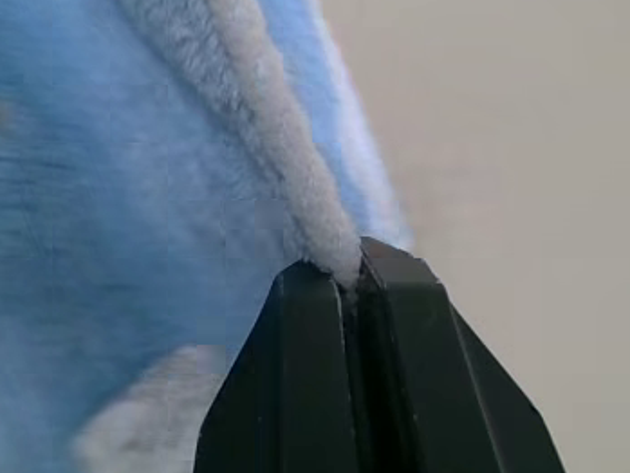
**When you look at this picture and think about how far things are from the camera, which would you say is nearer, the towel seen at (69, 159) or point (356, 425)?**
Point (356, 425) is in front.

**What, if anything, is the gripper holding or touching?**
A soft, fuzzy fabric

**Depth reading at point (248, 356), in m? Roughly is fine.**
That's 0.07 m.

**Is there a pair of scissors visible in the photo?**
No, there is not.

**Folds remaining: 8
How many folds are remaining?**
There are 8 folds remaining.

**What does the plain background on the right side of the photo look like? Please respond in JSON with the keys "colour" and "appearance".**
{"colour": "beige", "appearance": "plain and smooth"}

